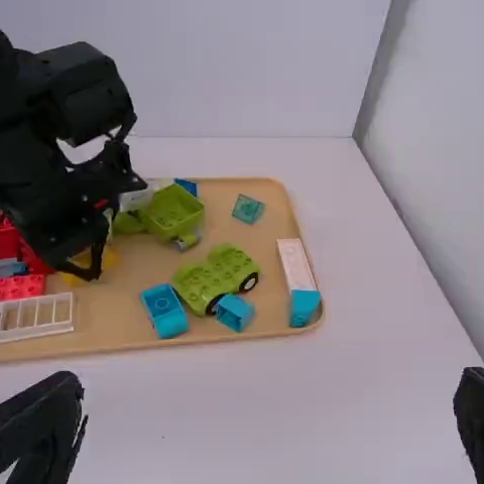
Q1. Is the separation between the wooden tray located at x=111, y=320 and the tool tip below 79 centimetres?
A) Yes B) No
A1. A)

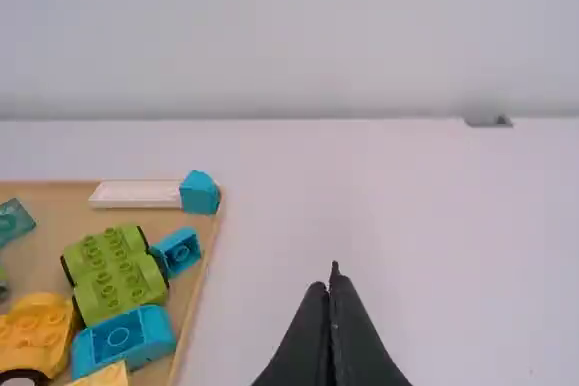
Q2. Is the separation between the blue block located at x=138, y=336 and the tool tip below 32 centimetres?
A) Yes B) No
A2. A)

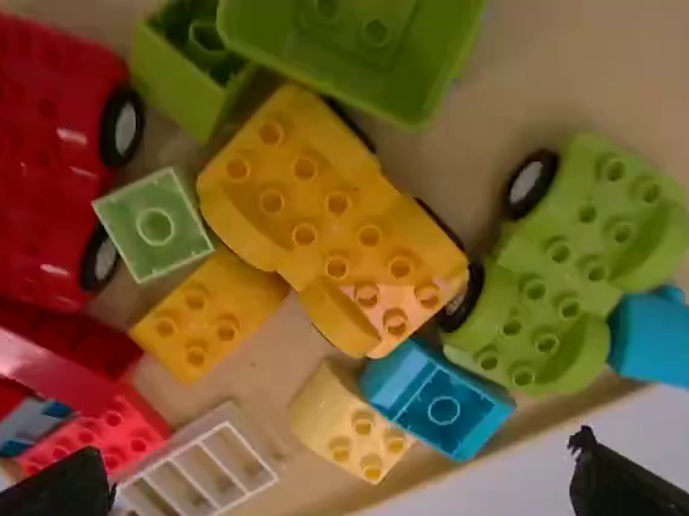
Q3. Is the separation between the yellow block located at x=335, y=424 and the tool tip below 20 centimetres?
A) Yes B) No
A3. A)

